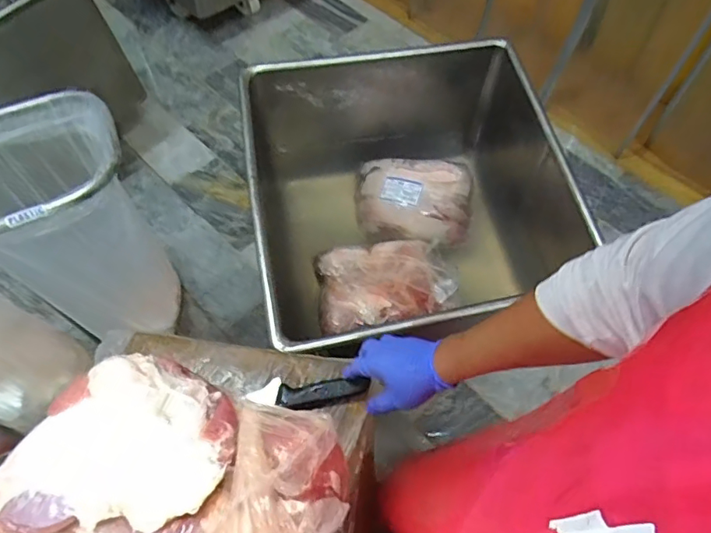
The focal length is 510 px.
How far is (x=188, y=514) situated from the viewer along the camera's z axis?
50.6 centimetres

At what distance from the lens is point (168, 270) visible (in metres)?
1.542

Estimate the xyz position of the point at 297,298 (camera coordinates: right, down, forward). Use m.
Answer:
(-0.150, 0.083, 1.402)

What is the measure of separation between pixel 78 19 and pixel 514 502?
1.633m

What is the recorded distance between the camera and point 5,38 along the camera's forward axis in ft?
4.467

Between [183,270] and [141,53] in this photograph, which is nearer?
[183,270]

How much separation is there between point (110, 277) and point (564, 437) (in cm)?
105.5

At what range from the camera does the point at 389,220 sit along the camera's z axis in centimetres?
132.2

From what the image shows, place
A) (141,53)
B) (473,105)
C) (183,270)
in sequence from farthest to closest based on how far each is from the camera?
(141,53)
(183,270)
(473,105)

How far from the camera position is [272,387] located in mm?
747

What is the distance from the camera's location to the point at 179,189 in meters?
1.803

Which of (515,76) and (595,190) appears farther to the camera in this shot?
(595,190)

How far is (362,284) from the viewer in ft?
3.934

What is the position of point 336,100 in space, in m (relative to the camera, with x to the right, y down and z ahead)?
(-0.045, -0.409, 1.264)

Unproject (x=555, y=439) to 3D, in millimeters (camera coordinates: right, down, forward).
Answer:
(115, 99, 288)

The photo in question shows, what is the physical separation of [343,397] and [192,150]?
140.6 centimetres

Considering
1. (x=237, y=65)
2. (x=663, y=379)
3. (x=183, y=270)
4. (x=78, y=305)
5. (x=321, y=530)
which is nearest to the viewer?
(x=663, y=379)

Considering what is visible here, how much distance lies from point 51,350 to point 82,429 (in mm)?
798

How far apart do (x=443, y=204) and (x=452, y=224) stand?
0.058 m

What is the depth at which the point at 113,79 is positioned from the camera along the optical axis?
161.6 centimetres

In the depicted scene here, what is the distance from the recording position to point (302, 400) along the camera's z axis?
0.730m

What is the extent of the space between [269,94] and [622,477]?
3.775 ft

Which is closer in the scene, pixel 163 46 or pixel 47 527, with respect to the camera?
pixel 47 527
